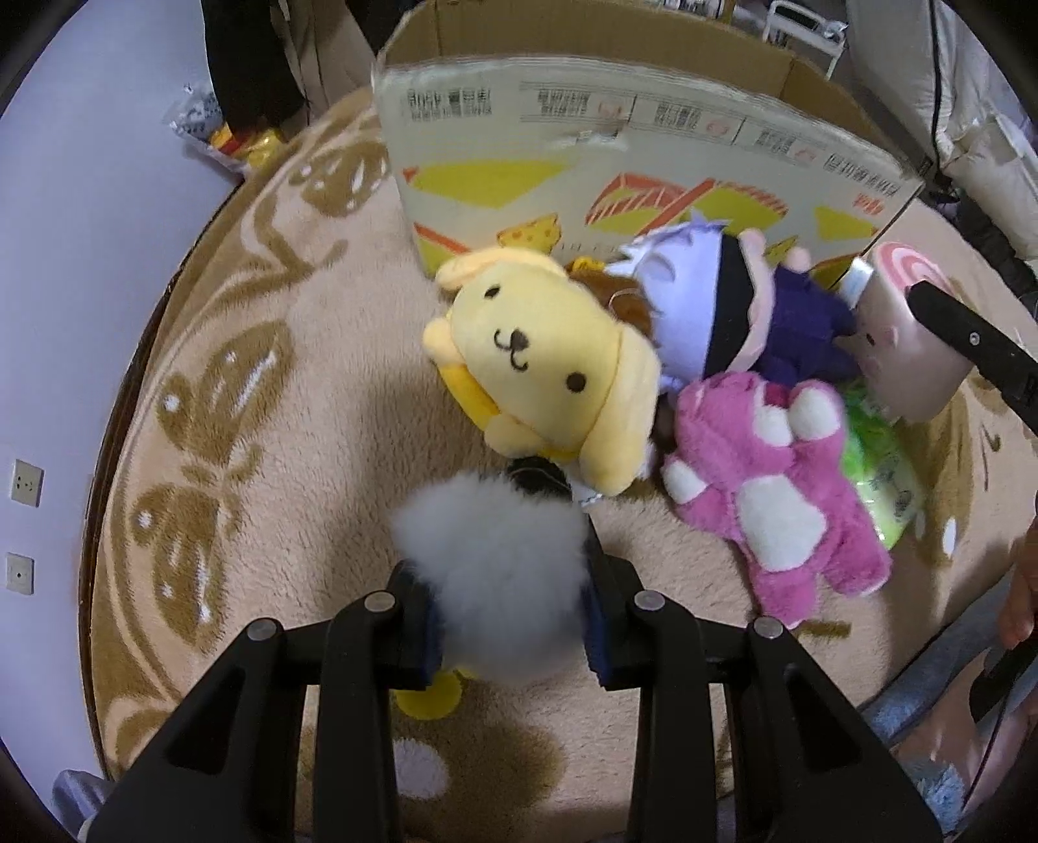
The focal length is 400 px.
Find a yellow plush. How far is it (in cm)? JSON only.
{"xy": [553, 379], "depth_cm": 12.7}
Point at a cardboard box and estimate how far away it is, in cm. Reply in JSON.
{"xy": [560, 127], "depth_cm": 10.4}
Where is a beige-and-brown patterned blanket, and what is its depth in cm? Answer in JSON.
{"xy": [293, 411], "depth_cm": 17.5}
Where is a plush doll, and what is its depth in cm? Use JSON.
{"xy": [751, 472], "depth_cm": 12.7}
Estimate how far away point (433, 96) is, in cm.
9.0
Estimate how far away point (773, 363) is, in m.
0.144
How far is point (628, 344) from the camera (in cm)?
13.1
